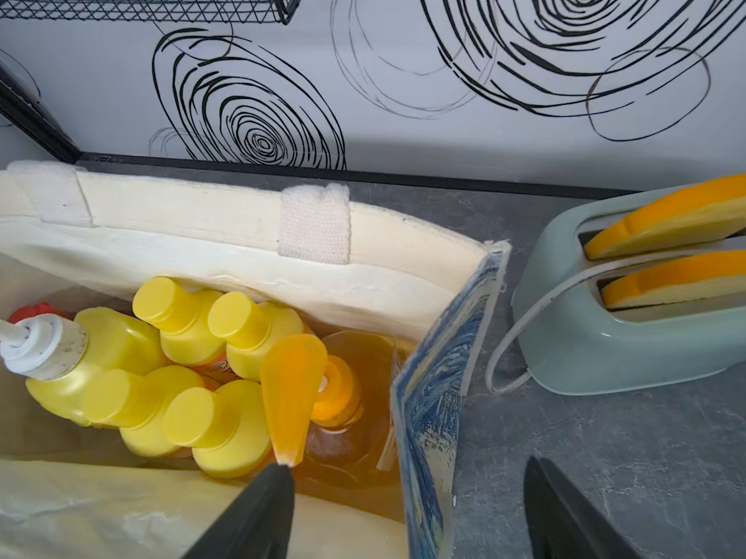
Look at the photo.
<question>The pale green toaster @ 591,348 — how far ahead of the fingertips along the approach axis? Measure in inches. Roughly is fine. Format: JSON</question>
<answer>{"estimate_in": 6}</answer>
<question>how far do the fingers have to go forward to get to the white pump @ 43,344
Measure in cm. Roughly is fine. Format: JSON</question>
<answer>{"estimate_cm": 11}</answer>
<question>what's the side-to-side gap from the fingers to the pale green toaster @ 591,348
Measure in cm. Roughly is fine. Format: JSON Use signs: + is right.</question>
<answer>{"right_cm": 14}</answer>
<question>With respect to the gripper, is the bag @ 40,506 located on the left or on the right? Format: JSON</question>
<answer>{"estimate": "left"}</answer>
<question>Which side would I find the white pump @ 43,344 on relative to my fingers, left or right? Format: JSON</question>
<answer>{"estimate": "left"}</answer>
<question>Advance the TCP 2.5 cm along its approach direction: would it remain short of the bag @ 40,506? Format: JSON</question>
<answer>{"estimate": true}</answer>
